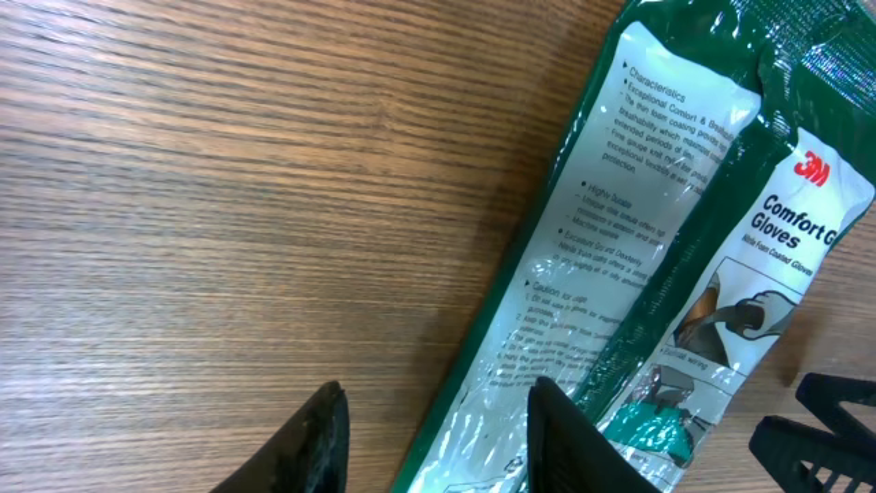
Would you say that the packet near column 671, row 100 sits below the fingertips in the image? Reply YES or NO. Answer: NO
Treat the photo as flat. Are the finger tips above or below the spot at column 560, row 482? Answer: Above
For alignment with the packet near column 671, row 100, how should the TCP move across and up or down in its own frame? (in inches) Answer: Right: 2.8 inches, then up: 2.1 inches
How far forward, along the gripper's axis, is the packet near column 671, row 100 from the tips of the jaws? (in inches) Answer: About 2.8 inches
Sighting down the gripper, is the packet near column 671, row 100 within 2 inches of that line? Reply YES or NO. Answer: NO
